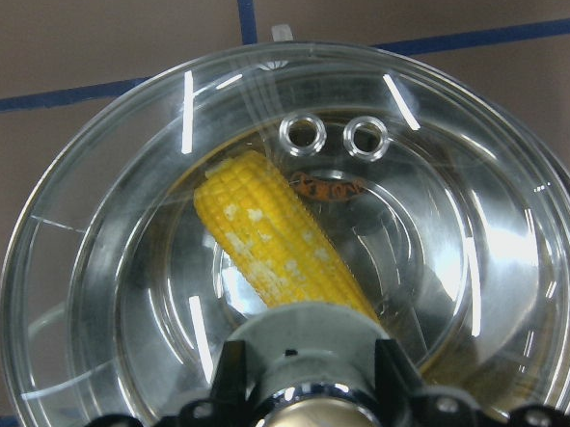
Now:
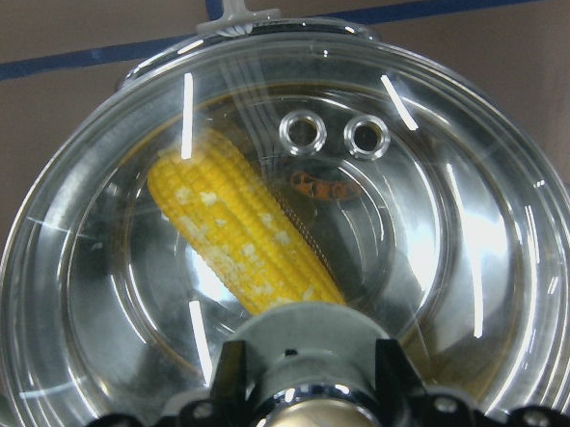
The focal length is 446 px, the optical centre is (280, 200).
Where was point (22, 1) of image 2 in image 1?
[77, 34]
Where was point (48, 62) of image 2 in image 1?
[98, 90]
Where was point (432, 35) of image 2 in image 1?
[457, 66]
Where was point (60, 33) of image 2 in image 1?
[110, 63]
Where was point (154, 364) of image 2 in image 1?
[193, 379]
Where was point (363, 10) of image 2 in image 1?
[391, 43]
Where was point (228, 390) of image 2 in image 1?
on the gripper
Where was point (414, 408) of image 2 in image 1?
on the gripper
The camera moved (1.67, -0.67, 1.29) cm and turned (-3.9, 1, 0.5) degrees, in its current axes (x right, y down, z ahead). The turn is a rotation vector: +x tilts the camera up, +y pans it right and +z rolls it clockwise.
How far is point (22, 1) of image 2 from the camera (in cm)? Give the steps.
Match in image 1: (77, 34)
Lens distortion: small
Without the rotation = (77, 34) rotated by (3.9, -1, -0.5) degrees = (60, -1)
Disparity in x = 60 - 22 = 38 px
Pixels from centre = 60 - 280 = -220 px
Depth = (focal length · move right - pixels from centre · move ahead) / disparity = (446 · 1.67 - (-220) · 1.29) / 38 = (744.82 - (-283.8)) / 38 = 1028.62 / 38 = 27.1 cm
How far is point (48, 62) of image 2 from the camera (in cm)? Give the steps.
Match in image 1: (98, 90)
Lens distortion: small
Without the rotation = (98, 90) rotated by (3.9, -1, -0.5) degrees = (84, 58)
Disparity in x = 84 - 48 = 36 px
Pixels from centre = 84 - 280 = -196 px
Depth = (focal length · move right - pixels from centre · move ahead) / disparity = (446 · 1.67 - (-196) · 1.29) / 36 = (744.82 - (-252.84)) / 36 = 997.66 / 36 = 27.7 cm
